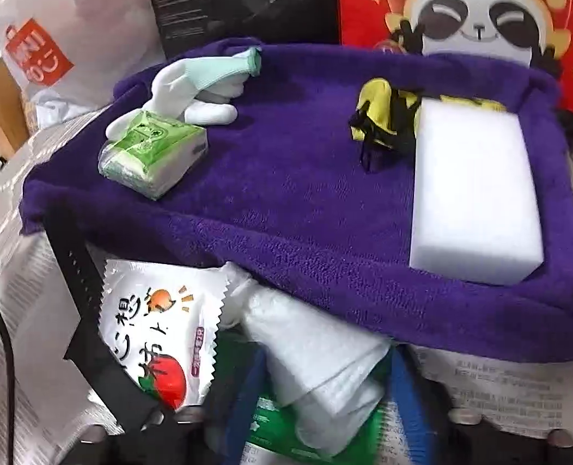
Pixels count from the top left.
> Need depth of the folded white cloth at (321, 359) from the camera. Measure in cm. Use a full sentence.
The distance between the lens and the folded white cloth at (321, 359) is 10.7 cm.
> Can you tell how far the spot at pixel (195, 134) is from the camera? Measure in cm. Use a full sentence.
The spot at pixel (195, 134) lies at roughly 20.4 cm from the camera.
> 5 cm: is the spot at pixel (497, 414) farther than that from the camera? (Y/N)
Y
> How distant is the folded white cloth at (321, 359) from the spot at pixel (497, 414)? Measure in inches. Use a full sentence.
Going straight from the spot at pixel (497, 414) to the folded white cloth at (321, 359) covers 2.8 in.
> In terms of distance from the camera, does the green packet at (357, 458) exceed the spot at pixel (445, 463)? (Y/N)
Y
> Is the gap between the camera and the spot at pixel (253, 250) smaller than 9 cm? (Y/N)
N
